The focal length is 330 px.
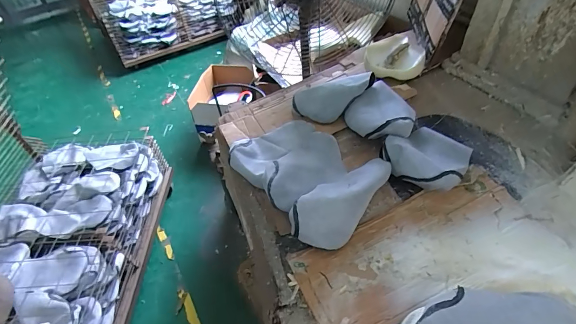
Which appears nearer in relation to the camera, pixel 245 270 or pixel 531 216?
pixel 531 216

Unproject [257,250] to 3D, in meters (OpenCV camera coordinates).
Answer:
(-0.143, 0.413, 1.525)

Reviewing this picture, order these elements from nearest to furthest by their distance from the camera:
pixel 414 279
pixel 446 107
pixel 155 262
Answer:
pixel 414 279 → pixel 446 107 → pixel 155 262

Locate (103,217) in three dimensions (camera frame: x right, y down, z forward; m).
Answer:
(-0.758, 0.228, 1.340)

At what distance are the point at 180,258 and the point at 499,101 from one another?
59.62 inches

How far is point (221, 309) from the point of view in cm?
143.6

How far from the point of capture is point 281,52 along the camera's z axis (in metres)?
1.40

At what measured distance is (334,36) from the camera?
2.05 m

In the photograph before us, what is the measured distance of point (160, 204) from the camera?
1773 millimetres

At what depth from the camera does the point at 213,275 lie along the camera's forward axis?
1546 mm

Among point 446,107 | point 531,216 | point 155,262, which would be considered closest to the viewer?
point 531,216

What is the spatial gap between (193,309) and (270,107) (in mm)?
967

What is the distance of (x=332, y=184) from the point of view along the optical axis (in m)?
0.83

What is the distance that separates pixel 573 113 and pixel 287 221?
2.705 ft

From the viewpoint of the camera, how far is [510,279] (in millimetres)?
657

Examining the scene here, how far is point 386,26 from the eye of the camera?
1556 mm

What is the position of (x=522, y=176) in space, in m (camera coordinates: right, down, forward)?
(0.603, 0.037, 0.839)

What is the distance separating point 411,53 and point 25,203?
1744mm

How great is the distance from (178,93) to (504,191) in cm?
252.0

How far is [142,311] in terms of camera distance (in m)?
1.43

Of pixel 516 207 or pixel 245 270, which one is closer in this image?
pixel 516 207

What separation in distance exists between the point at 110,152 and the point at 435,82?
4.985 ft

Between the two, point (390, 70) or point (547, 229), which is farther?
point (390, 70)
